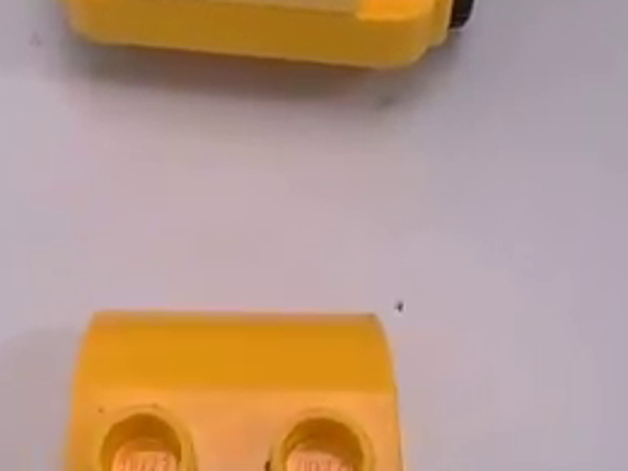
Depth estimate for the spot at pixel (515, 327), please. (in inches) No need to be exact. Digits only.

5

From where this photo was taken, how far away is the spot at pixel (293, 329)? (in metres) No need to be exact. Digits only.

0.10

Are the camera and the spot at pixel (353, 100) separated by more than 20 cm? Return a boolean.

False

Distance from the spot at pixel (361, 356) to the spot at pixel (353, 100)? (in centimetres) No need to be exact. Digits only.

5

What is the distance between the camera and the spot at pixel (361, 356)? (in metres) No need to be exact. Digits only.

0.10

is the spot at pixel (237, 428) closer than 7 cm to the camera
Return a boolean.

False

